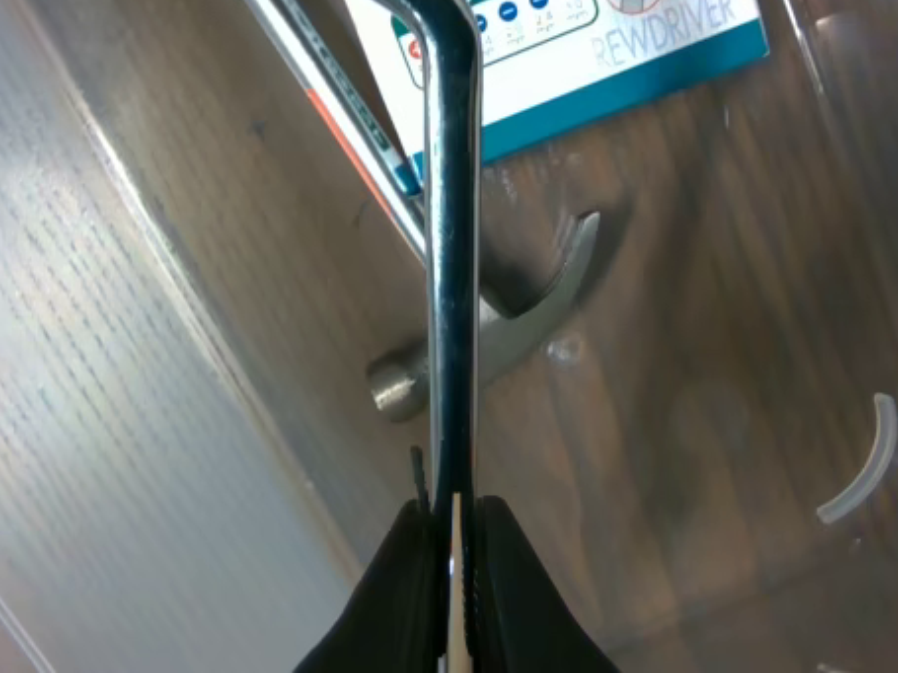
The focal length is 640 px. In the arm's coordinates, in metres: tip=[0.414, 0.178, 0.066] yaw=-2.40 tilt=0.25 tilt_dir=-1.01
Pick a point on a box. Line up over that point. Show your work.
Box: at (604, 32)
Where the gripper would land: (436, 398)
Offset right in the image ≈ 0.036 m
Offset up in the image ≈ 0.088 m
Image right, in the arm's axes = (cos(yaw), sin(yaw)) = (cos(-2.40), sin(-2.40)) = (-0.737, -0.675)
Image up, in the arm's axes = (-sin(yaw), cos(yaw)) = (0.675, -0.737)
Move = offset right * image right + offset up * image up = 0.036 * (-0.737, -0.675) + 0.088 * (0.675, -0.737) = (0.033, -0.089) m
Goal = tip + move = (0.414, 0.178) + (0.033, -0.089) = (0.447, 0.089) m
Length of the move = sqrt(0.033^2 + (-0.089)^2) = 0.095 m
Lined up before moving (within 0.02 m)? 0.095 >= 0.02, so no
